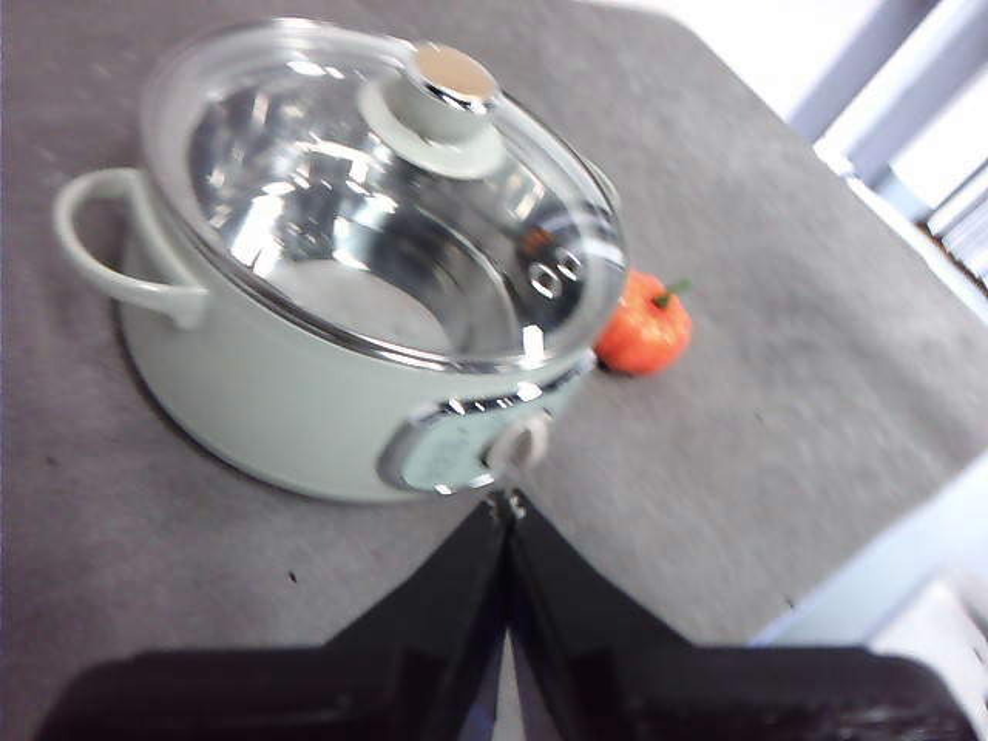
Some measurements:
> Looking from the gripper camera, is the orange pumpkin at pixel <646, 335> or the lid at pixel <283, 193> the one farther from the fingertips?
the orange pumpkin
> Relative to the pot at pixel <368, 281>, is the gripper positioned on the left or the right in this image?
right
